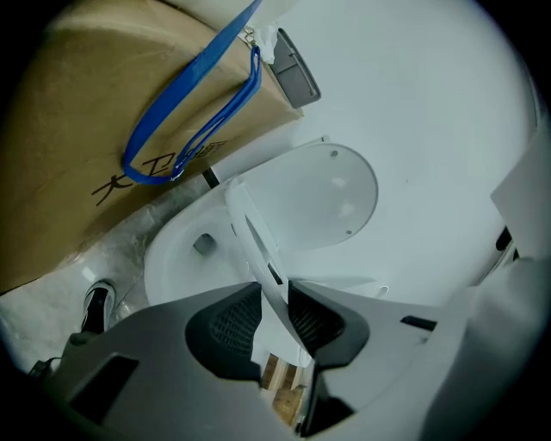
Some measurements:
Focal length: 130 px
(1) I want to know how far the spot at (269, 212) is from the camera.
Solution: about 18.2 in
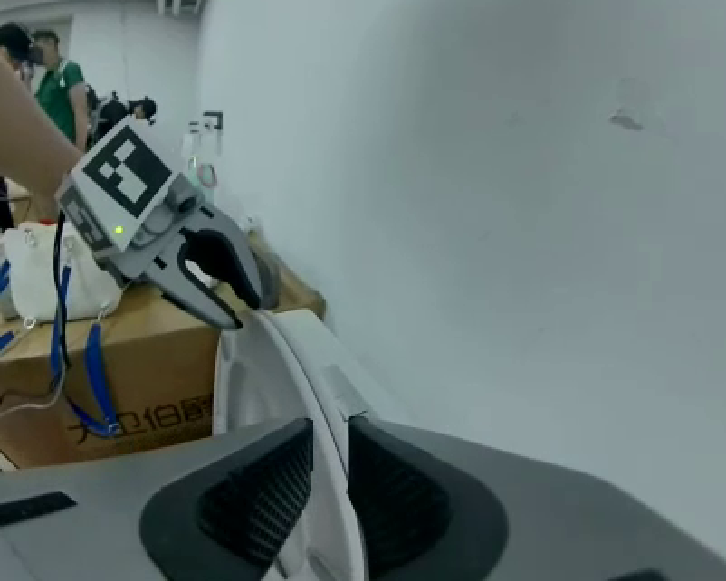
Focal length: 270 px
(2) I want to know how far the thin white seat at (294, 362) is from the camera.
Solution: about 8.3 in
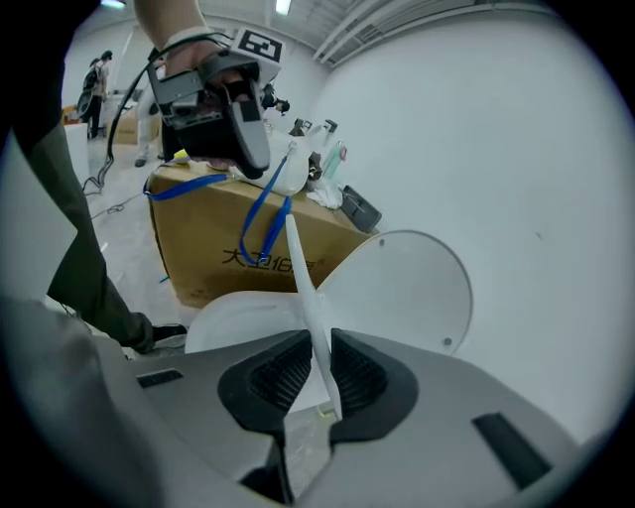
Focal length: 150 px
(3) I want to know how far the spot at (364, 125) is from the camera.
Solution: about 36.3 in
